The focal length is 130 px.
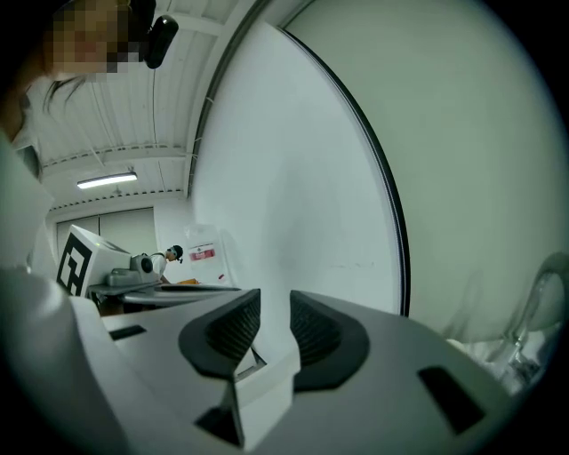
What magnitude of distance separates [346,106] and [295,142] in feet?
0.575

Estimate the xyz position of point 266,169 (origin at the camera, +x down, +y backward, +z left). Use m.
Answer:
(-0.217, -0.496, 0.064)

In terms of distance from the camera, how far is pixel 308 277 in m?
0.397

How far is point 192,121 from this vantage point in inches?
46.00

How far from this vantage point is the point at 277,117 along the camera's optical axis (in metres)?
0.410

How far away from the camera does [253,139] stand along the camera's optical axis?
0.539m

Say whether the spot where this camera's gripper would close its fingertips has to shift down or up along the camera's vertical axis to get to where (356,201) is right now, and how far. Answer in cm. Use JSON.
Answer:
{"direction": "up", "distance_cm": 10.6}

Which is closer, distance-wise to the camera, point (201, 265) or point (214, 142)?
point (201, 265)

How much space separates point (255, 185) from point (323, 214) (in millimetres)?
351

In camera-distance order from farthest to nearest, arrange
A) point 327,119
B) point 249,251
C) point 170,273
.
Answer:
point 170,273 → point 249,251 → point 327,119

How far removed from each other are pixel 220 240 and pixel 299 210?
847 millimetres

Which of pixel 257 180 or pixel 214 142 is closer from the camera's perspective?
pixel 257 180

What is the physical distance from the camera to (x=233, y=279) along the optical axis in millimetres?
946

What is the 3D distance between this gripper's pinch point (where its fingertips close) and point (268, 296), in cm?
57.1

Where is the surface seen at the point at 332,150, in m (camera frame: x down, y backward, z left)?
(-0.183, -0.294, -0.121)

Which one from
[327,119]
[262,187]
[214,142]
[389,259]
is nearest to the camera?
[389,259]

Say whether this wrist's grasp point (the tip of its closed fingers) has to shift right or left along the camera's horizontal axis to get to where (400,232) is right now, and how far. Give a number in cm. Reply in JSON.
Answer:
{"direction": "right", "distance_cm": 23.5}

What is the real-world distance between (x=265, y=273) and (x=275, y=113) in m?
0.664

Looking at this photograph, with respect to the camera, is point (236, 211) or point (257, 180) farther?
point (236, 211)

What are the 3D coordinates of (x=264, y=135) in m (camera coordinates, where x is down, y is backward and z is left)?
(-0.361, -0.479, 0.073)

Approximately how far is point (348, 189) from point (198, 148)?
2.272 meters

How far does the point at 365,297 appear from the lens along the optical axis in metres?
0.267

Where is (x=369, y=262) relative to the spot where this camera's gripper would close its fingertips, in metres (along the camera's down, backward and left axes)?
(0.029, -0.154, -0.198)

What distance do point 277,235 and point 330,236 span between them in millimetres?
211

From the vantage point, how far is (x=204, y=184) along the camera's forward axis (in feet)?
4.726

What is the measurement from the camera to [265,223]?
540 mm

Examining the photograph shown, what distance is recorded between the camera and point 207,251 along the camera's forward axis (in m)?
0.885
